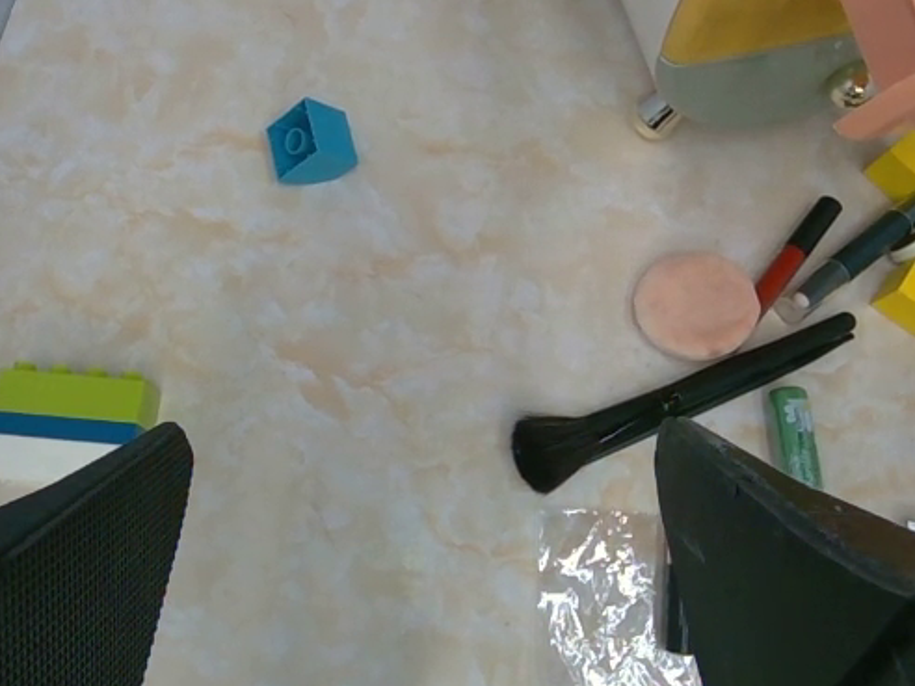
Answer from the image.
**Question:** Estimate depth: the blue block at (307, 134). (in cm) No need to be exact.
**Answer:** 40 centimetres

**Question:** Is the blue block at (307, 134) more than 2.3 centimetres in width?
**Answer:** Yes

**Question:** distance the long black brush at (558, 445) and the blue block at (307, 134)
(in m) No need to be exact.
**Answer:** 0.19 metres

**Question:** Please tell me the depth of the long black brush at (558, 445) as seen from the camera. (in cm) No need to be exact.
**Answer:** 37 centimetres

